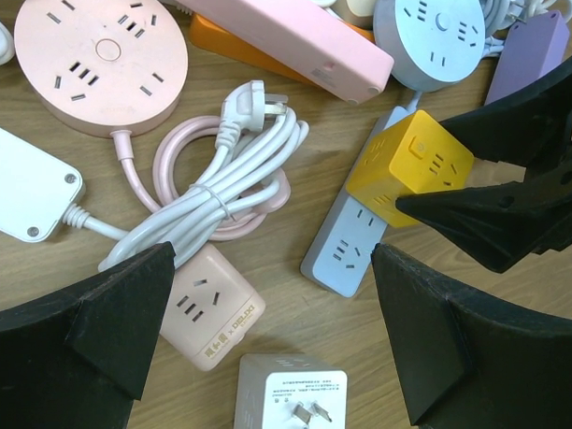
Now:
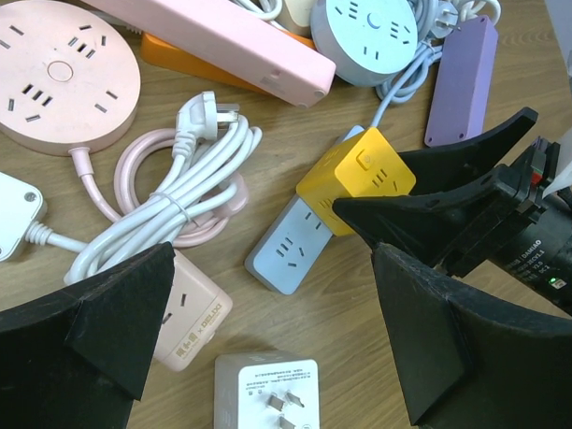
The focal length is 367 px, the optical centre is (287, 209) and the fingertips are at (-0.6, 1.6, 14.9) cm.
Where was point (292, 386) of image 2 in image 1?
[319, 397]
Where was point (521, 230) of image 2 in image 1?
out of view
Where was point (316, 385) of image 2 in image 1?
[344, 399]
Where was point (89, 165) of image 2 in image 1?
[129, 149]
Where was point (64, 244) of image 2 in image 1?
[100, 229]
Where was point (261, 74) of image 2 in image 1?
[313, 65]
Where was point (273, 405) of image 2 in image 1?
[299, 415]
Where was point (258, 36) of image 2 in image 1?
[313, 24]
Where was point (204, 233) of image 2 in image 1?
[240, 227]
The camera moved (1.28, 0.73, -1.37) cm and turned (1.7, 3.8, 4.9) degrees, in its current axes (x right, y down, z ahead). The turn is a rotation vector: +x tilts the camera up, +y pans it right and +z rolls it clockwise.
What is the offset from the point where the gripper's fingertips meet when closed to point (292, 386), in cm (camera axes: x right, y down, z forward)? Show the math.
Match in image 1: (319, 397)
Lens distortion: small
With the camera's turn undone = (319, 397) rotated by (-1.7, -3.8, -4.9) degrees = (311, 408)
Disparity in y = 408 - 386 = 22 px
Pixels from centre = 408 - 209 = 199 px
Depth = (focal length × move down - pixels from centre × move ahead) / disparity = (367 × 0.73 - 199 × (-1.37)) / 22 = (267.91 - (-272.63)) / 22 = 540.54 / 22 = 24.6 cm
Right of the camera = (x - centre x) × depth / focal length = (292 - 287) × 24.6 / 367 = 0.3 cm
Down from the camera = (y - centre y) × depth / focal length = (386 - 209) × 24.6 / 367 = 11.9 cm
Offset = (right, down, depth) - fingertips = (0.3, 11.9, 24.6) - (-0.6, 1.6, 14.9) = (0.9, 10.3, 9.7) cm
Between the fingers? no
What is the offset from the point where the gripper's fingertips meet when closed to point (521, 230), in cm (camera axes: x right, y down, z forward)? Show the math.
Match in image 1: out of view, so can't triangulate
Depth ≈ 19.9 cm
Right of the camera = (x - centre x) × depth / focal length = (521 - 287) × 19.9 / 367 = 12.7 cm
Down from the camera = (y - centre y) × depth / focal length = (230 - 209) × 19.9 / 367 = 1.1 cm
Offset = (right, down, depth) - fingertips = (12.7, 1.1, 19.9) - (-0.6, 1.6, 14.9) = (13.3, -0.5, 5.0) cm
Between the fingers? no
